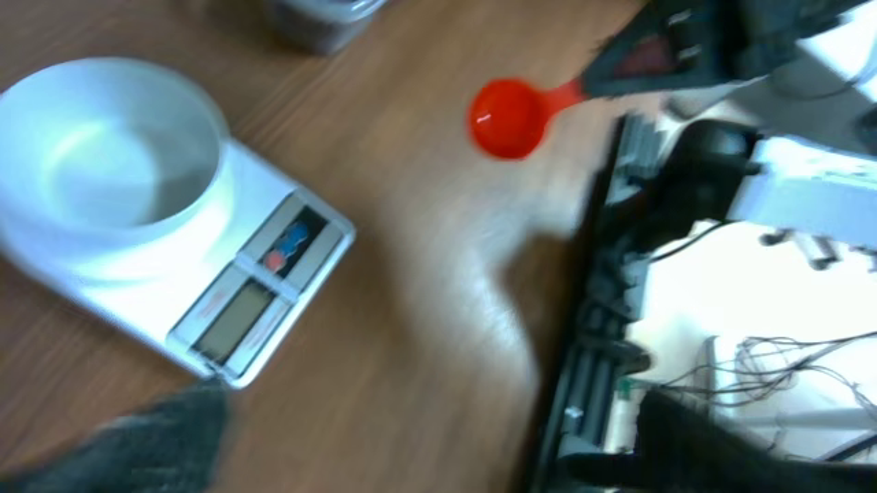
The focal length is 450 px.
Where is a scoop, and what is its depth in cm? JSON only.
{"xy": [513, 110], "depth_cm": 31.6}
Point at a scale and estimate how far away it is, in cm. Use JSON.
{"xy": [244, 262], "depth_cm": 32.8}
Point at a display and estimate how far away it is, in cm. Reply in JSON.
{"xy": [217, 343], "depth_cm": 30.3}
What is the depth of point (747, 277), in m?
1.632
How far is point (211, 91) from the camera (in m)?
0.394
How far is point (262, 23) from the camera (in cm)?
44.1
